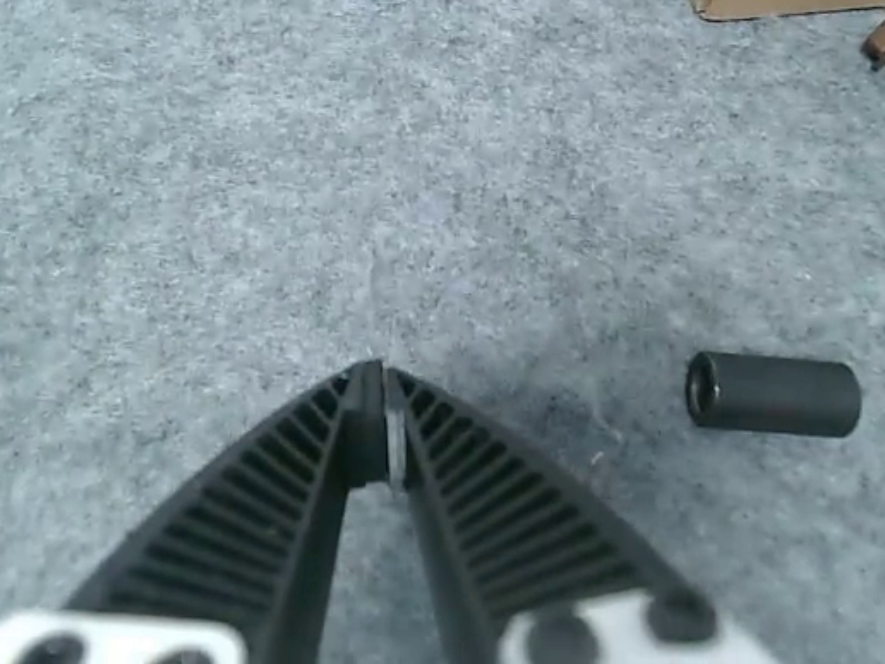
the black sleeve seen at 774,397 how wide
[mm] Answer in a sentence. It measures about 17 mm.
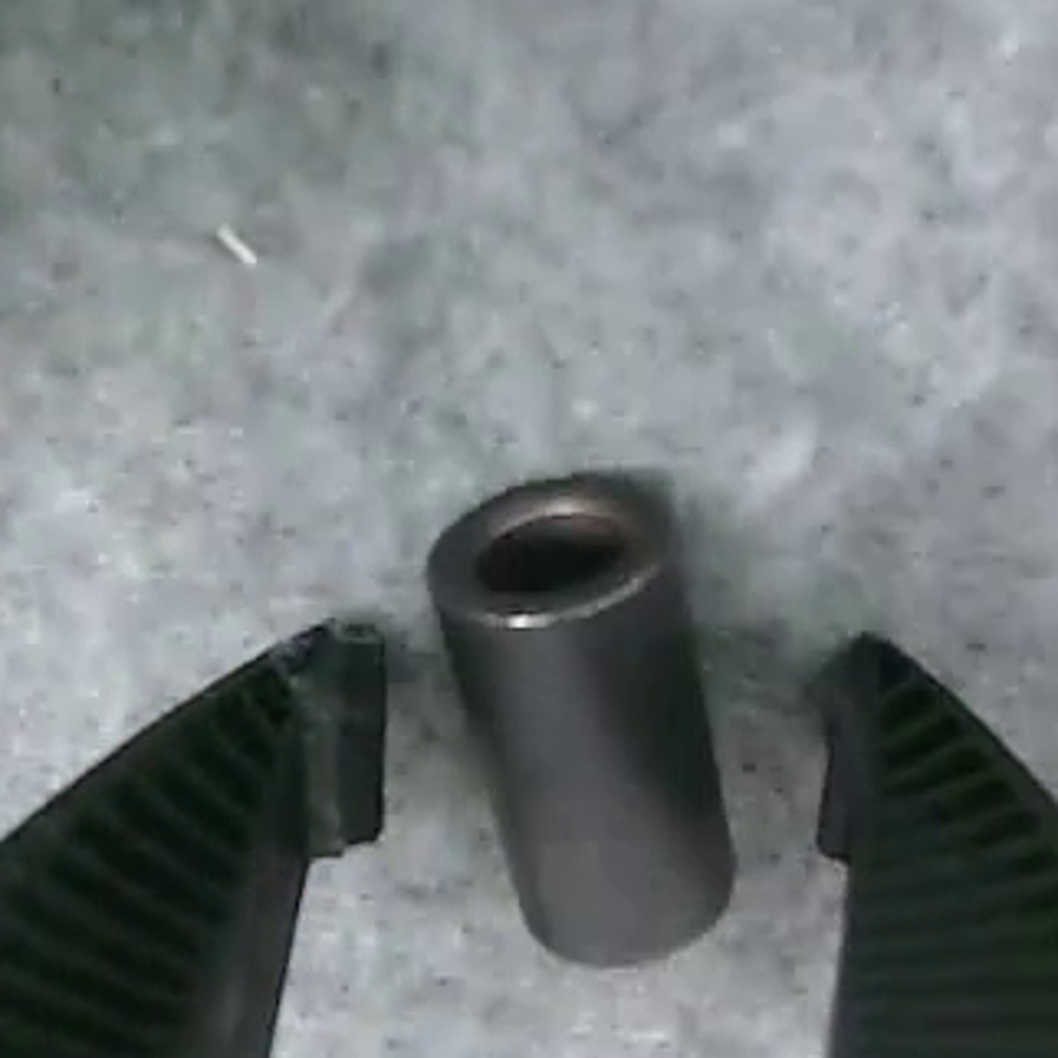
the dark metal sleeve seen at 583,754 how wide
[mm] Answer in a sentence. It measures about 18 mm.
